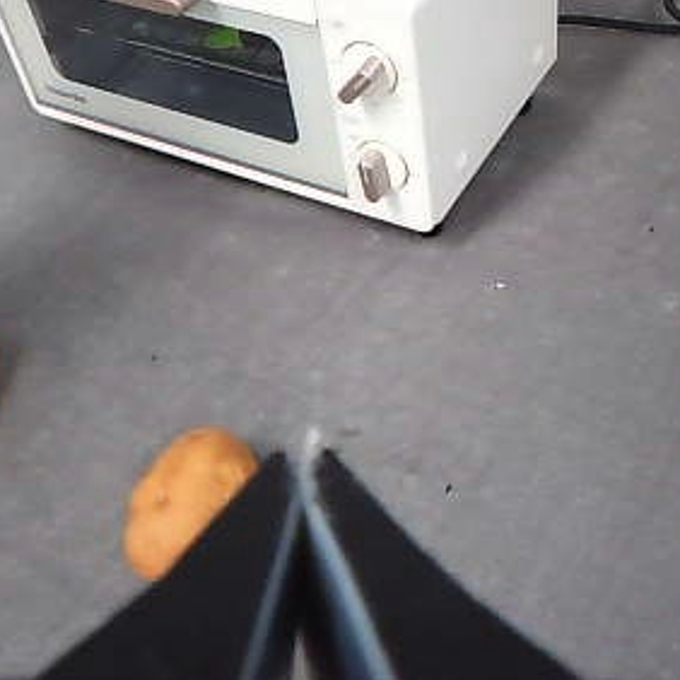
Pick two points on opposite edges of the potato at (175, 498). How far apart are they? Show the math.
Real span ≈ 8.6 cm
Opposite edges: (126, 555), (232, 434)
Span in pixels = √((232 − 126)² + (555 − 434)²) = 161 px
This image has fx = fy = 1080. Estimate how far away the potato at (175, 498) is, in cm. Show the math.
Depth = focal length × real span ÷ span in pixels = 1080 × 8.6 ÷ 161 = 57.7 cm
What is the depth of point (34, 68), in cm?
83.7
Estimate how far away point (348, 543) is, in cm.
10.3
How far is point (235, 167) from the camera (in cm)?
78.4
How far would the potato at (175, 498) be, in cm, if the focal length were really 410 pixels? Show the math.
Depth = focal length × real span ÷ span in pixels = 410 × 8.6 ÷ 161 = 21.9 cm
